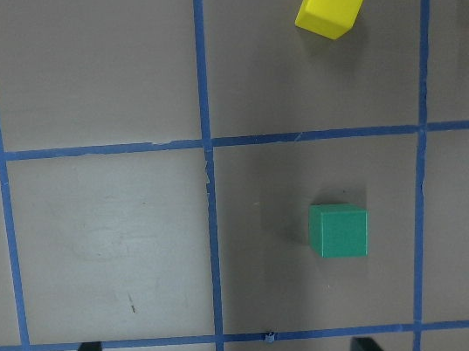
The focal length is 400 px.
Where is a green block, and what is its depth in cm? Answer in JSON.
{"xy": [338, 225], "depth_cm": 42.6}
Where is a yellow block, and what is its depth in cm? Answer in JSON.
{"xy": [327, 14], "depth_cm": 39.1}
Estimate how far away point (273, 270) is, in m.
0.48
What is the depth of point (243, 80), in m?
0.45
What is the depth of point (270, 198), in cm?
46.8
